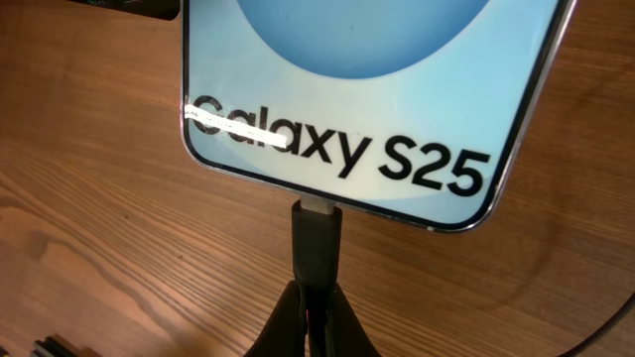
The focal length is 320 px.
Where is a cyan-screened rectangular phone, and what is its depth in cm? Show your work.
Position in the image: (367, 89)
Opposite edges: (182, 116), (530, 116)
Span in the image = 530 - 182 = 348 px
Physical span ≈ 7.0 cm
Distance = focal length × physical span / span in the image = 320 × 7.0 / 348 = 6.4 cm
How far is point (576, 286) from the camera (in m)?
0.265
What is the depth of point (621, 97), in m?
0.273
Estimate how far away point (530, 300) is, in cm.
27.4
